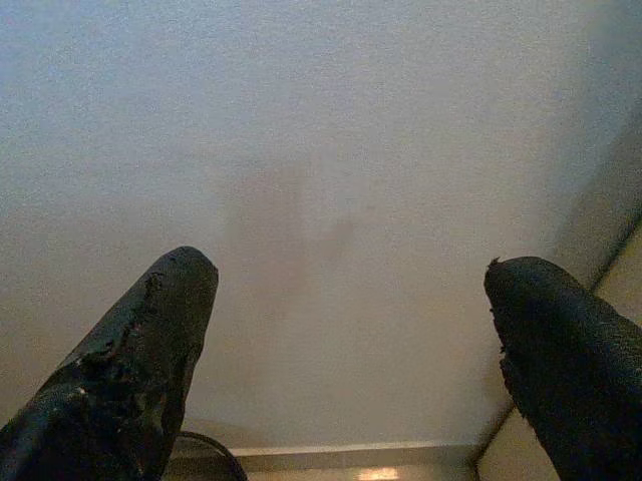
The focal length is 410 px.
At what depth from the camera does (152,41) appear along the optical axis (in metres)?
0.249

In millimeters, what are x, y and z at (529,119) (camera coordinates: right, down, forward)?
(152, -85, 296)

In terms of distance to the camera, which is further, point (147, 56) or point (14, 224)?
point (14, 224)

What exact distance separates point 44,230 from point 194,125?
17.6cm

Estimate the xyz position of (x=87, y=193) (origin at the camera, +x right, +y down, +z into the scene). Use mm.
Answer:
(-186, -34, 326)

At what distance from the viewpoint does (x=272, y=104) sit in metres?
0.280

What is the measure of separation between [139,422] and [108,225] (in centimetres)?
32.7

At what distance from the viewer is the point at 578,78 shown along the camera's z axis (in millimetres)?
276

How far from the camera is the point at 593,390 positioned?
0.214ft

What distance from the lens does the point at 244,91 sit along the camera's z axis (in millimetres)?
273

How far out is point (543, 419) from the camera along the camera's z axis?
79mm

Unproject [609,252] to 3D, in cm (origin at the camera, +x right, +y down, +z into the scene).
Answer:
(27.6, 1.5, 38.7)

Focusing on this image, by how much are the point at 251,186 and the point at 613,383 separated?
29.0 centimetres

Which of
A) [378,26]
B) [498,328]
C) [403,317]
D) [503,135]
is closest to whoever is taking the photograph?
[498,328]

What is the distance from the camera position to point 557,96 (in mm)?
284

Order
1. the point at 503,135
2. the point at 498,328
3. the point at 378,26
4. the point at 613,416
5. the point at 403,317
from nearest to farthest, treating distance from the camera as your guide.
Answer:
the point at 613,416, the point at 498,328, the point at 378,26, the point at 503,135, the point at 403,317

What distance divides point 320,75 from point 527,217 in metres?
0.221

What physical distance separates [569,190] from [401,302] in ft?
0.610

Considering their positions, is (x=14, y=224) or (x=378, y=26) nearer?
(x=378, y=26)

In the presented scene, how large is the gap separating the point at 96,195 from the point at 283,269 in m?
0.171

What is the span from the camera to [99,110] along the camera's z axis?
10.95 inches

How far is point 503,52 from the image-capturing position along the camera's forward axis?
0.861 ft

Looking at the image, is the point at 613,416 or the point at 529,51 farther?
the point at 529,51
